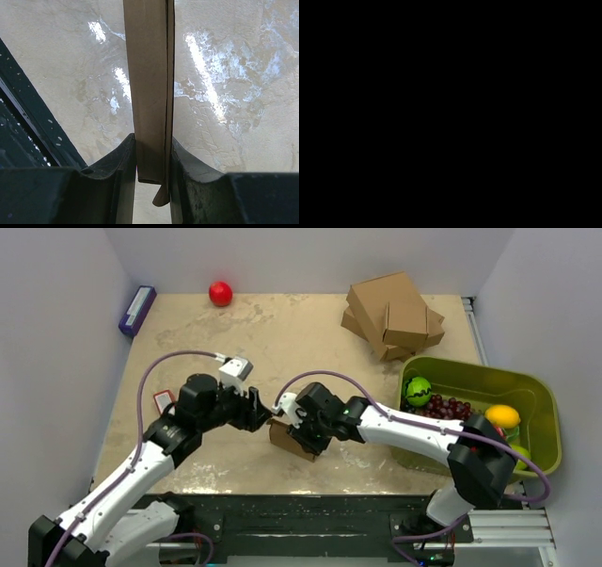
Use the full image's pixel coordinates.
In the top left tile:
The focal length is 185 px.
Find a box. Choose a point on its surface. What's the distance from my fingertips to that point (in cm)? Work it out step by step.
Where the fingertips would meet: at (151, 136), depth ≈ 14.9 cm
Box: at (149, 84), depth ≈ 11.1 cm
Ahead = object depth - fingertip depth = 11.1 - 14.9 = -3.8 cm
Right of the fingertips ≈ -0.1 cm
Down from the fingertips ≈ -3.6 cm
Total distance = √(ahead² + right² + down²) = √((-3.8)² + (-0.1)² + (-3.6)²) = 5.2 cm
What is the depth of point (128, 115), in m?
0.21
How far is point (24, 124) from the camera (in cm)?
21.9
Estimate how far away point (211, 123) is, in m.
0.21
